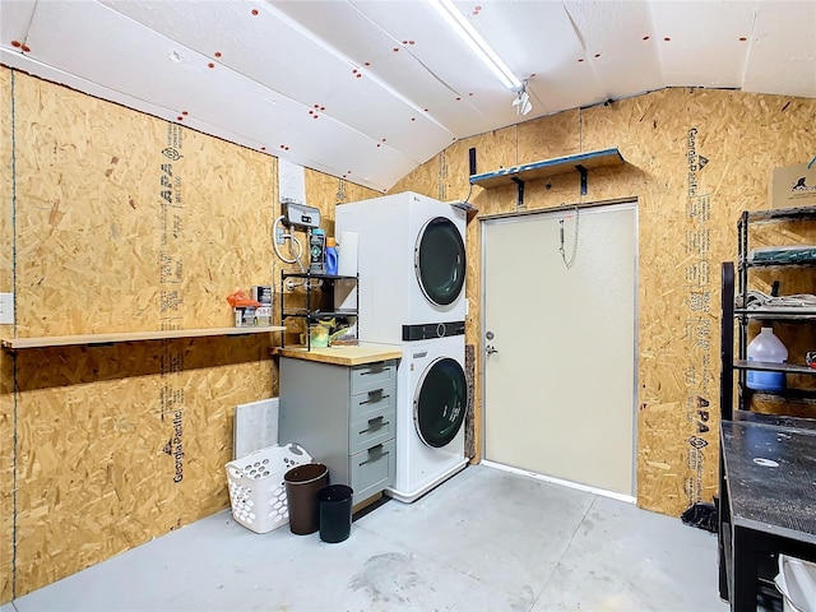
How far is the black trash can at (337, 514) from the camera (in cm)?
226.0
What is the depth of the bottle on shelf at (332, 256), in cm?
293.9
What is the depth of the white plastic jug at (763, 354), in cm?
219.3
